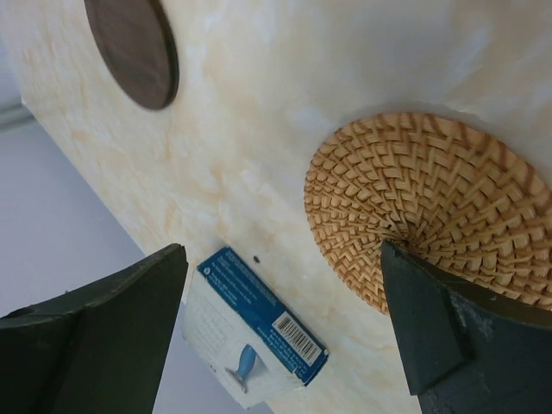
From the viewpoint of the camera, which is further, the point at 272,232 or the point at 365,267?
the point at 272,232

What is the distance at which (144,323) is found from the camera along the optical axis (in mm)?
106

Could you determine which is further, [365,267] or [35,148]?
[35,148]

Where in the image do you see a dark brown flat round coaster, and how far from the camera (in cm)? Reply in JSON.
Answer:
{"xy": [134, 48], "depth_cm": 20.7}

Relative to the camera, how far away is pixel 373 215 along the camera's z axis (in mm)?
145

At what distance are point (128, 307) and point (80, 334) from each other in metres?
0.021

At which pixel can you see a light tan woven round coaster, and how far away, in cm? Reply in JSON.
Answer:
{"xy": [431, 208], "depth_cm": 12.4}

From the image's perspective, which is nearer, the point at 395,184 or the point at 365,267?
the point at 395,184

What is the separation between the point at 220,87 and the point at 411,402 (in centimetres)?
22.0

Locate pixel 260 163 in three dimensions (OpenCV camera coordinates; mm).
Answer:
(-11, -25, 190)

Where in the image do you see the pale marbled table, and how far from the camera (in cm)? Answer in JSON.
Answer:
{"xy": [260, 154], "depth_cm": 18.7}

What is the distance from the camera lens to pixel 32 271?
1.471 feet

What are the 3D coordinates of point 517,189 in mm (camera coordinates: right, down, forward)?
(73, -6, 103)

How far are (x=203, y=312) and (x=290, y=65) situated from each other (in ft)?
0.735

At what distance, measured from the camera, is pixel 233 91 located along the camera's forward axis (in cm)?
17.5

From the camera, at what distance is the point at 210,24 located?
163 millimetres

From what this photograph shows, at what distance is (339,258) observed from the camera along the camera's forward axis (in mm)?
172

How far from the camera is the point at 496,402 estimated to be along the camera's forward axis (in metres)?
0.070

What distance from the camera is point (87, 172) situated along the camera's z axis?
445 mm

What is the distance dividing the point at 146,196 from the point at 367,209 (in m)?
0.259
